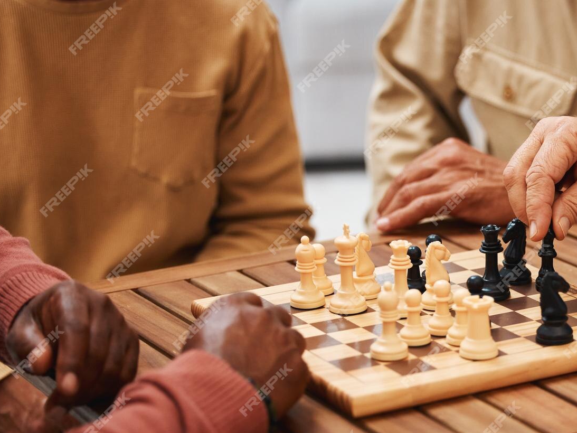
the checkered board square z distance from camera (metres) ... 1.52
front-most of pixel x=169, y=34, the white pawn near x=388, y=329 ... white pawn near x=388, y=329
the white chess piece near x=346, y=277 depth from viewpoint (metres) ... 1.66
straight-line distance the white chess piece near x=346, y=277 to the white pawn near x=388, y=329 (metres) ... 0.16
3D distance between the checkered board square near x=445, y=360 and pixel x=169, y=34 (metres) ... 0.82
sensor-to-pixel x=470, y=193 distance (metres) ... 1.99
pixel x=56, y=17 distance from viewpoint (metres) ... 2.02
pixel x=256, y=134 range from camera (metres) ... 2.24
